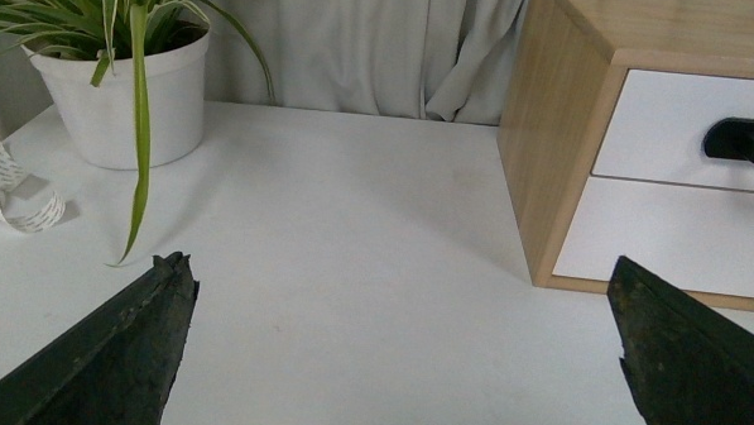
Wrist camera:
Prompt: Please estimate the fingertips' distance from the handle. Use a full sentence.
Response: From the end effector fingertips to the handle it is 12.7 inches.

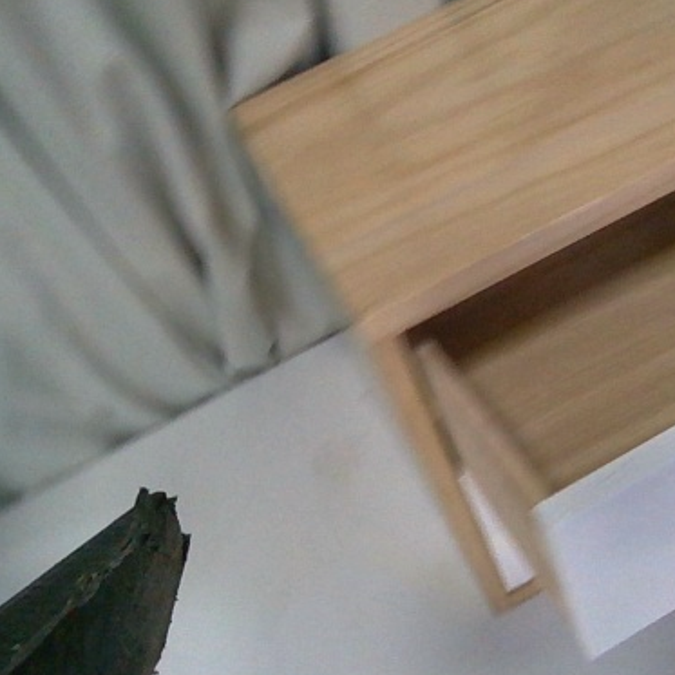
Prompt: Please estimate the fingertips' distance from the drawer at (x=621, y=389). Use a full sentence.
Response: From the end effector fingertips to the drawer it is 8.5 inches.

